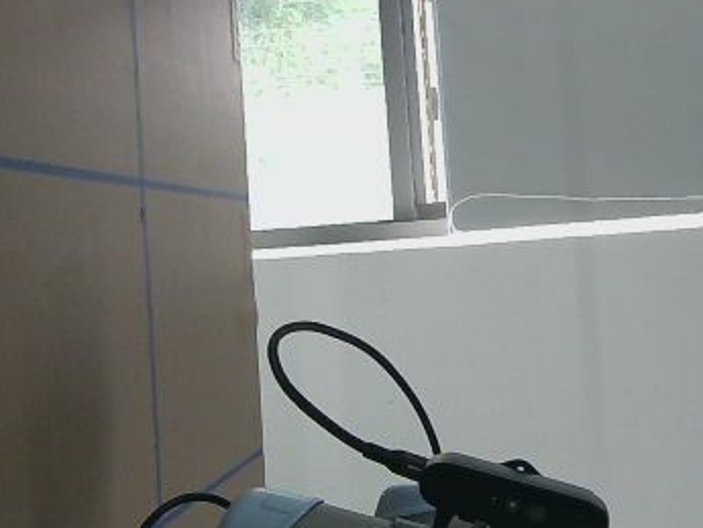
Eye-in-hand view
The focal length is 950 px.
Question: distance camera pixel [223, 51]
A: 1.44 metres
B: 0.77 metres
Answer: A

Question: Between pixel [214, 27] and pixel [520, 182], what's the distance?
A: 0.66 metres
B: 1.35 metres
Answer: B

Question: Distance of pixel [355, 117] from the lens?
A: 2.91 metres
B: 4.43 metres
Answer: A

